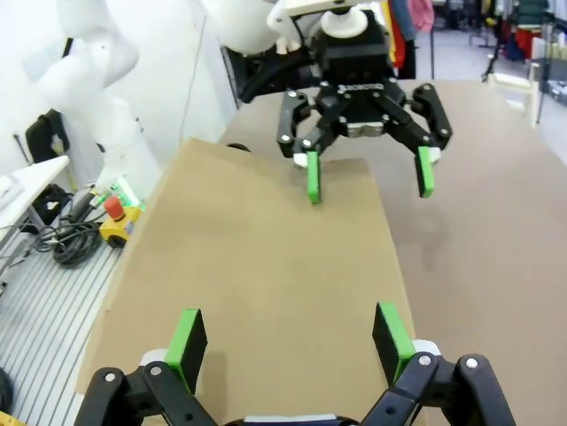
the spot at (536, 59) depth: 2256 millimeters.
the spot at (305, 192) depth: 274 millimeters.
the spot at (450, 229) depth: 318 millimeters.
